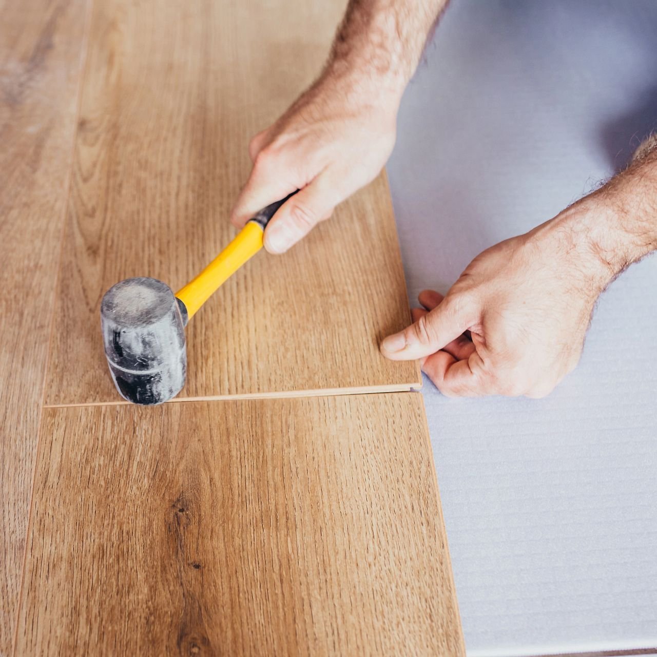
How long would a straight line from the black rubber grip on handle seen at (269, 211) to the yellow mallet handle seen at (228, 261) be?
My estimate is 5.5 centimeters.
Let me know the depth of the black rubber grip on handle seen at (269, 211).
About 61.9 centimeters.
